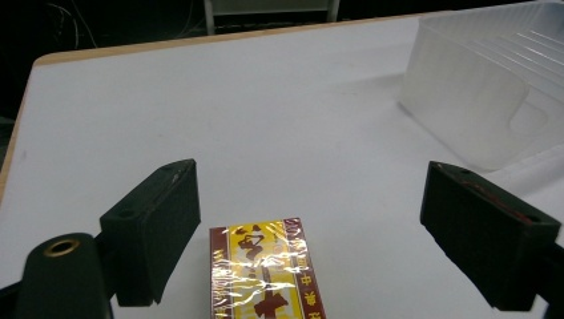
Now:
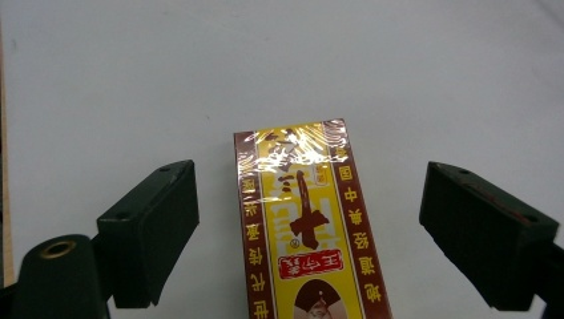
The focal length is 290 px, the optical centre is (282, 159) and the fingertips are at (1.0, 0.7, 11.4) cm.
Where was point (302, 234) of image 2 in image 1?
[265, 315]
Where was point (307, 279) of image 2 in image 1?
out of view
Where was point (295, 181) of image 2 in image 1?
[260, 268]
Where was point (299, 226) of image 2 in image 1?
[262, 308]
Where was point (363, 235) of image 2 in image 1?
[317, 315]
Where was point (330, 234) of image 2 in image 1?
[289, 315]
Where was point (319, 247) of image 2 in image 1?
out of view
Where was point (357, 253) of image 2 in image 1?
out of view
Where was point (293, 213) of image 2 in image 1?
[257, 296]
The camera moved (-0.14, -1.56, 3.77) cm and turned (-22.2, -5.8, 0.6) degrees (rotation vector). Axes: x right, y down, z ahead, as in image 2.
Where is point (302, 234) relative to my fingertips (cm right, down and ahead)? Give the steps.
In image 1: (265, 315)
Lens distortion: small
Corrected for the turn = (265, 315) rotated by (22.2, 5.8, -0.6) degrees = (296, 190)
Shift in y = 190 - 234 = -44 px
Pixels from centre = 190 - 159 = 31 px
Depth = (focal length · move down - pixels from centre · move ahead) / shift = (290 · (-1.56) - 31 · 3.77) / (-44) = (-452.4 - 116.87) / (-44) = -569.27 / (-44) = 12.9 cm
Right of the camera = (x - centre x) · depth / focal length = (302 - 282) · 12.9 / 290 = 0.9 cm
Down from the camera = (y - centre y) · depth / focal length = (234 - 159) · 12.9 / 290 = 3.3 cm
From the fingertips = (right, down, depth) - fingertips = (0.9, 3.3, 12.9) - (1.0, 0.7, 11.4) = (-0.1, 2.6, 1.5) cm
Would the fingertips close on that exact spot? no
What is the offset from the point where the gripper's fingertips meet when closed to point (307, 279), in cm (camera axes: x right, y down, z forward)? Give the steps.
In image 1: out of view, so can't triangulate
Depth ≈ 12.4 cm
Right of the camera = (x - centre x) · depth / focal length = (307 - 282) · 12.4 / 290 = 1.1 cm
Down from the camera = (y - centre y) · depth / focal length = (279 - 159) · 12.4 / 290 = 5.1 cm
From the fingertips = (right, down, depth) - fingertips = (1.1, 5.1, 12.4) - (1.0, 0.7, 11.4) = (0.1, 4.4, 1.0) cm
Would the fingertips close on that exact spot? no
